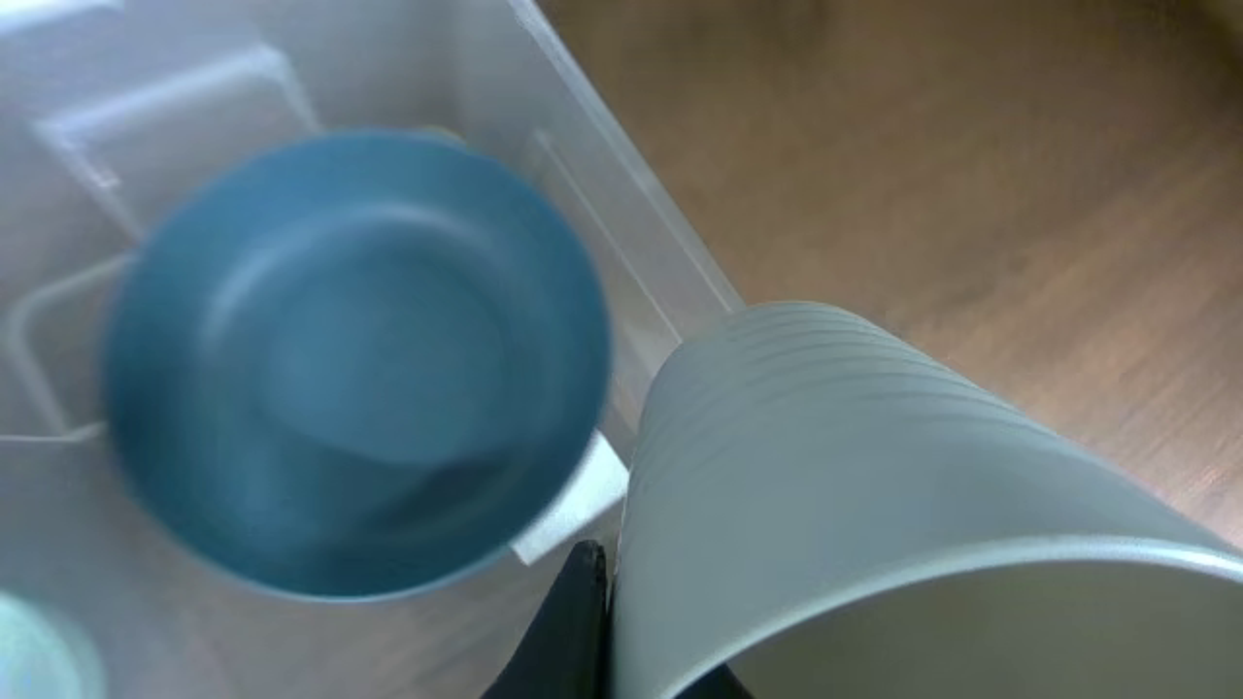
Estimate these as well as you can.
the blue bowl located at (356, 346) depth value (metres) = 0.315
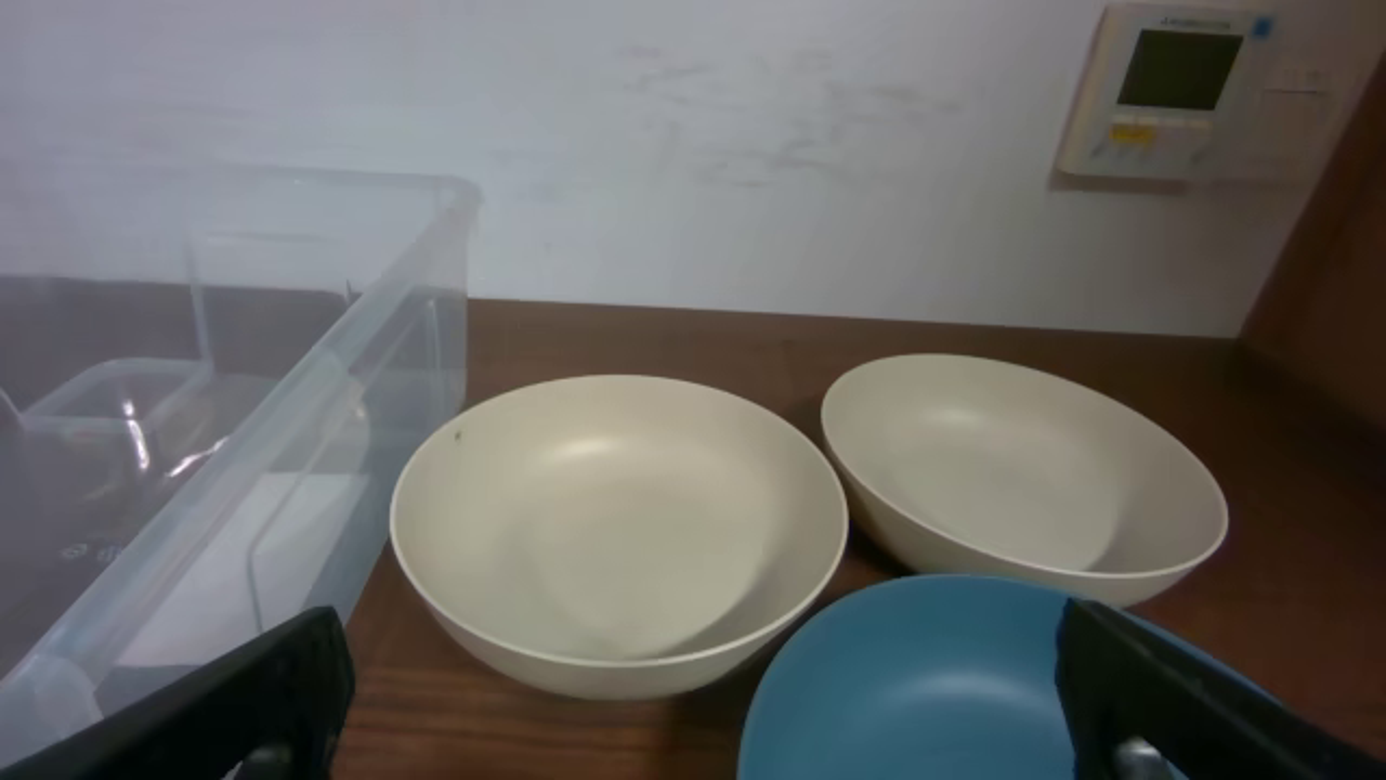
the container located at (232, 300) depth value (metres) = 0.451
